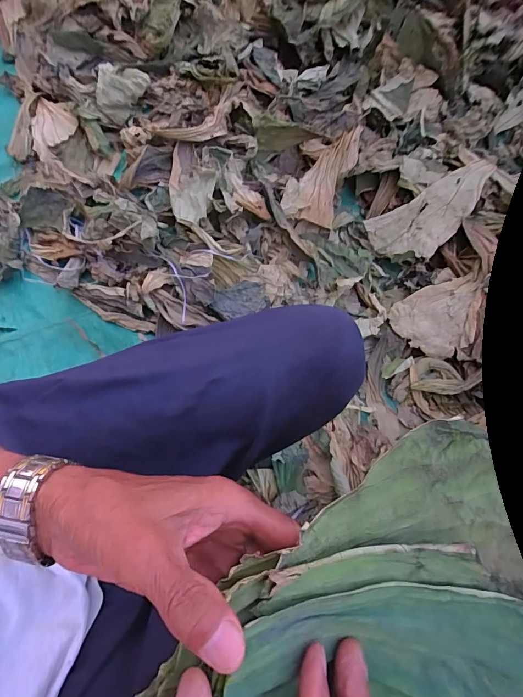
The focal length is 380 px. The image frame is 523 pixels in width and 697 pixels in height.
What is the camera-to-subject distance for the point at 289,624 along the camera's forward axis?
0.528ft

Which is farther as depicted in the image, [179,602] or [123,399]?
[123,399]

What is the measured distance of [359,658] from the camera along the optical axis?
173mm

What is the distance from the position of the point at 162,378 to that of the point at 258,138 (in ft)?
2.327

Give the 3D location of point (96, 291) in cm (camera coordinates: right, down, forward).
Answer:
(-31.2, -10.7, 71.2)

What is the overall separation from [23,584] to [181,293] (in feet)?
1.677

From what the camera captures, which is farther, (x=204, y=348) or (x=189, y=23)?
(x=189, y=23)

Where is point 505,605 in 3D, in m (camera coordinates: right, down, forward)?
(0.118, 0.124, 0.182)

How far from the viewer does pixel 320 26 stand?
2.773 feet

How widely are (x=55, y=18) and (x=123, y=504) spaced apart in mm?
1357

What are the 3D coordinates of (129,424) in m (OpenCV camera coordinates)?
(-0.093, 0.054, 0.266)

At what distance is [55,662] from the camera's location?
0.819 feet

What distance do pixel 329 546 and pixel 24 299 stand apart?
30.28 inches

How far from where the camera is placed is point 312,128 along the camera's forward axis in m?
0.786

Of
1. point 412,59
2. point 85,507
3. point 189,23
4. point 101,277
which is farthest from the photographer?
point 189,23

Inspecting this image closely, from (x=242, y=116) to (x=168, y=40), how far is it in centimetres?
39.4

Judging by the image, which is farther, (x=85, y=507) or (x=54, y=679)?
(x=54, y=679)

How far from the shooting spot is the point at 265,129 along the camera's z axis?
78.8 centimetres

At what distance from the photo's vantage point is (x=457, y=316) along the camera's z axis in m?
0.691

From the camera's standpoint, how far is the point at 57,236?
29.86 inches

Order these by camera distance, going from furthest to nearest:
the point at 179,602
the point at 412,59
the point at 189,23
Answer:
the point at 189,23, the point at 412,59, the point at 179,602

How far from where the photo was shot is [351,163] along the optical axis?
77.8 cm

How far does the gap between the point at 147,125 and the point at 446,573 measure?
953 millimetres
